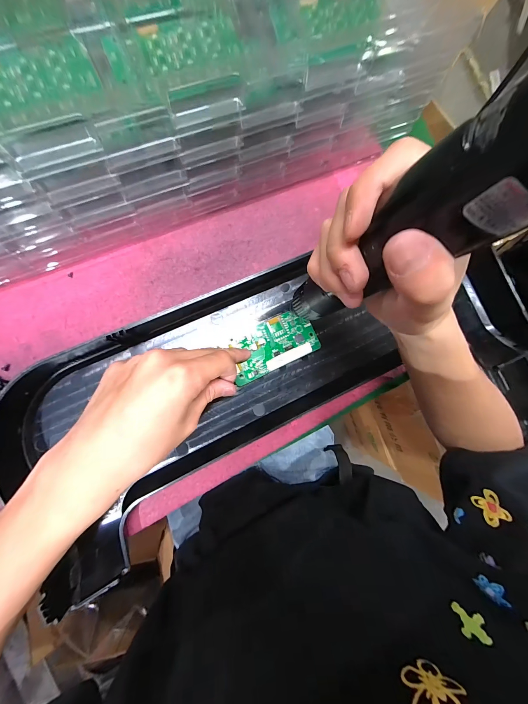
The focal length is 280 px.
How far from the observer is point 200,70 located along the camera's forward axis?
0.207 metres

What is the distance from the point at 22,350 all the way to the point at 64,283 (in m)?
0.071

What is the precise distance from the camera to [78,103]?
0.184m

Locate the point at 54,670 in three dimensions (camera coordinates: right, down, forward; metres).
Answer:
(-0.567, 0.865, 0.764)

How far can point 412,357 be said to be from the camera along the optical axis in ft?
0.721

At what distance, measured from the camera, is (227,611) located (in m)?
0.280

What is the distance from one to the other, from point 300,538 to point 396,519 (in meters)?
0.111

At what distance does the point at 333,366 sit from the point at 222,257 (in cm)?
16.3

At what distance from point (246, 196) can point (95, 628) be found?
1.146 metres

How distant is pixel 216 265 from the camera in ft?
0.953

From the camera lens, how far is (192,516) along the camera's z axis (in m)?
0.457

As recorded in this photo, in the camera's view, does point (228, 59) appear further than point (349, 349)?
No

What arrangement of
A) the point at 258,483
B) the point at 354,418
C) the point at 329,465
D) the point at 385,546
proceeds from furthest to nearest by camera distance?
the point at 354,418 > the point at 329,465 > the point at 258,483 > the point at 385,546

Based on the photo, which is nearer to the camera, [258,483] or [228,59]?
[228,59]

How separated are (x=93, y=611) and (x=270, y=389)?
3.222ft

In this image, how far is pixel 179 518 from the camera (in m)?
0.469

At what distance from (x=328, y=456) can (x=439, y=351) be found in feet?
1.093

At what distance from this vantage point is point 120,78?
194mm

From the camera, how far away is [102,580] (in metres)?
0.238

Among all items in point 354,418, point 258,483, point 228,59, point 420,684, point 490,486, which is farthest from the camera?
point 354,418

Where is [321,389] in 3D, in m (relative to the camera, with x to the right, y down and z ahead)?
(0.061, 0.040, 0.296)

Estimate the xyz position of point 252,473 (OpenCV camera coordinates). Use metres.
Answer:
(-0.018, 0.190, 0.439)
